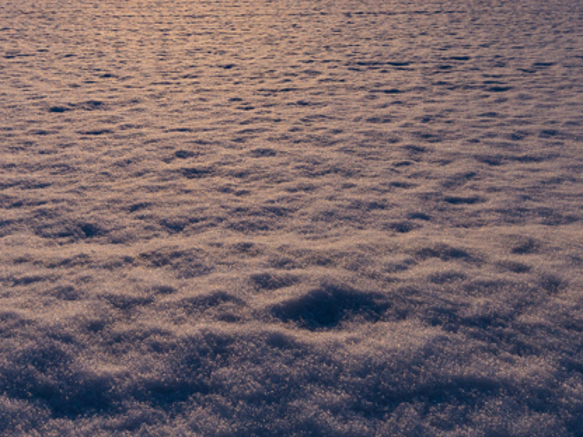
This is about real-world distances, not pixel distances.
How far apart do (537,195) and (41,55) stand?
8630 mm

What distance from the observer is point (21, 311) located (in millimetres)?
2914

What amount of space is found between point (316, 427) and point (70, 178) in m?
3.12

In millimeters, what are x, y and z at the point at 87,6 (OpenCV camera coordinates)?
(-6637, -6954, 18744)

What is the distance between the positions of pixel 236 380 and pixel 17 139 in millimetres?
4045

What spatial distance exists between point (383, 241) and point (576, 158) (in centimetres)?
231

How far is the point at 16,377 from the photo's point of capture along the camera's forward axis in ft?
8.20

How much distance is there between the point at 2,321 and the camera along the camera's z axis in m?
2.84

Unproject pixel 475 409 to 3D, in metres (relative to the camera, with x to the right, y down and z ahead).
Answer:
(0.68, 0.68, 2.34)

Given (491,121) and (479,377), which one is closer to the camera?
(479,377)

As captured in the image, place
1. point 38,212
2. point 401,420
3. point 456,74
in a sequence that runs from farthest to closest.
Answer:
1. point 456,74
2. point 38,212
3. point 401,420

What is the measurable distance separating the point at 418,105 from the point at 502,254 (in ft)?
11.3

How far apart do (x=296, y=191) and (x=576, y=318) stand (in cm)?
206

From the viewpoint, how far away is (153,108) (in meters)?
6.61

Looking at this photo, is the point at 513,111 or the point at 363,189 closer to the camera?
the point at 363,189

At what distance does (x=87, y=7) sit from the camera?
18301 millimetres

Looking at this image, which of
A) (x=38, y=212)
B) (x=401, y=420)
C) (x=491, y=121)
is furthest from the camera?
(x=491, y=121)

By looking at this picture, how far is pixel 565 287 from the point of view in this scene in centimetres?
305

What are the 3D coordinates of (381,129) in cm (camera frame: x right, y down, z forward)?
(87, -88, 569)

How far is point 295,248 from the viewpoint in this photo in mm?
3491

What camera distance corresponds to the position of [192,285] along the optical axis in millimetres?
3145

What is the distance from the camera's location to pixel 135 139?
5.55 metres

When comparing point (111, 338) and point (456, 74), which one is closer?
point (111, 338)
